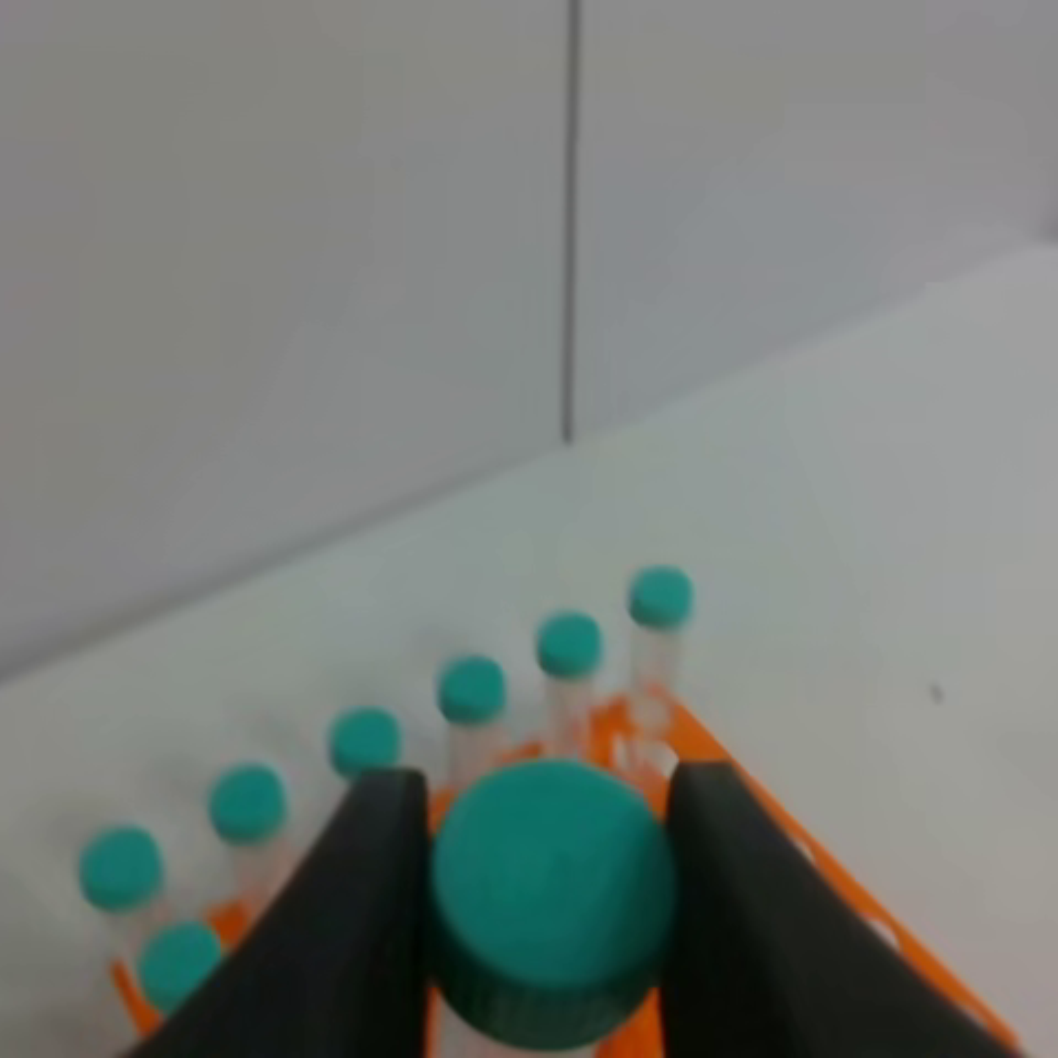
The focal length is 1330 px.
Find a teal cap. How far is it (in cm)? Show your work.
Location: (554, 865)
Endpoints: (433, 904), (673, 904)
Size in pixels = 673 - 433 = 240 px
Physical size ≈ 1.9 cm
Depth = focal length × physical size / size in pixels = 1330 × 1.9 / 240 = 10.5 cm
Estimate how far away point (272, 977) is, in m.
0.086
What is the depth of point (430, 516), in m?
0.695
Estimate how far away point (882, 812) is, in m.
0.532
